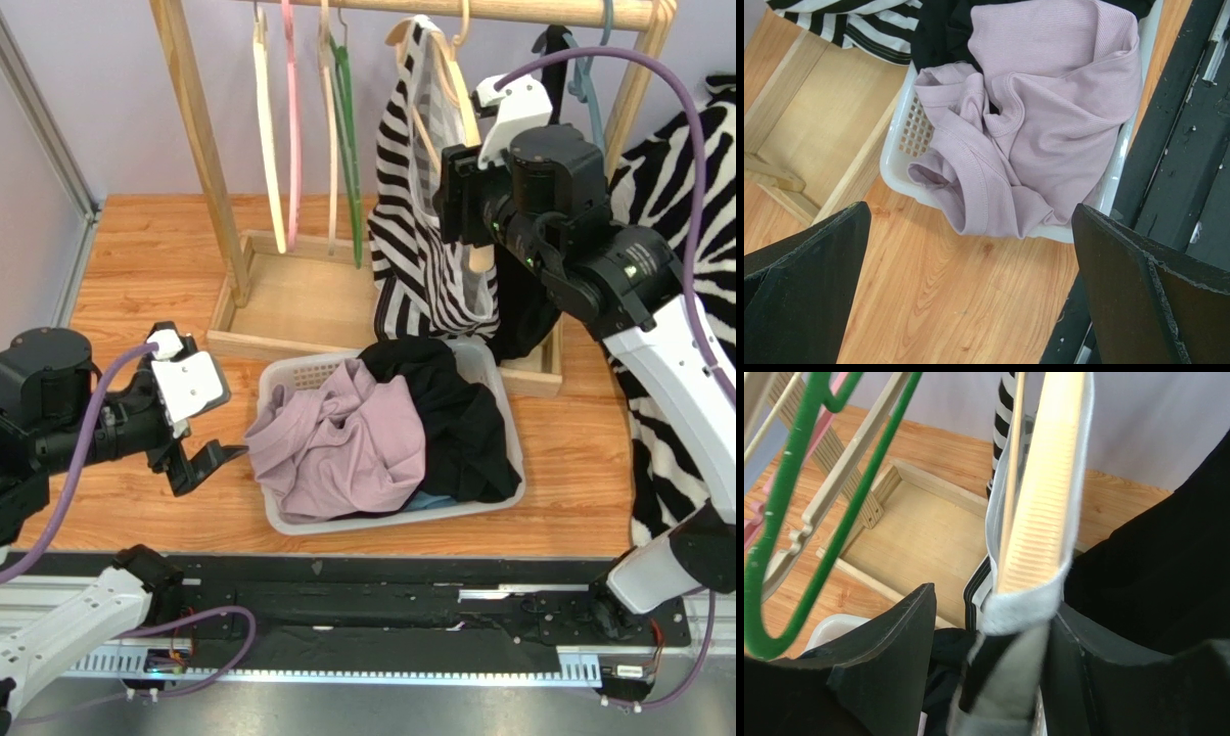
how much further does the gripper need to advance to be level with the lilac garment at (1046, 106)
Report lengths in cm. Around 18.5cm.
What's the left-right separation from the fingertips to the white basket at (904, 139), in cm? Left 8.6cm.
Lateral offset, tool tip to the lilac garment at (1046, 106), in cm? Right 7.0cm.
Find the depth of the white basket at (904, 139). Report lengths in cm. Around 45.1cm.
